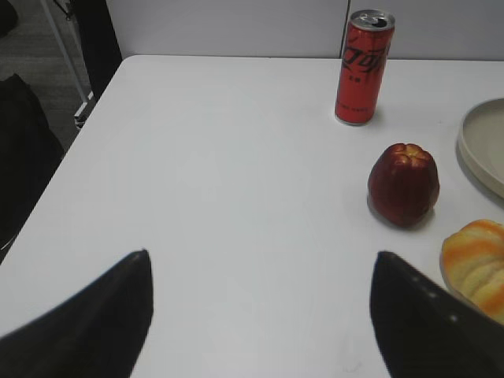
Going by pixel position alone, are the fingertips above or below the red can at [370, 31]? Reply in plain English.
The fingertips appear below the red can at [370, 31] in the 2D image.

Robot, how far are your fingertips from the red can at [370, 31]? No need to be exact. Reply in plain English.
The separation between the fingertips and the red can at [370, 31] measures 42cm.

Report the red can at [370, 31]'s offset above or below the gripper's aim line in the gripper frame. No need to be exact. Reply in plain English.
The gripper's vertical error to the red can at [370, 31], expressed in its own frame, is 7cm up.

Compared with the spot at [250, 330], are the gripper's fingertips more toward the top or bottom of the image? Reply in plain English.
The gripper's fingertips are closer to the top edge than the spot at [250, 330].

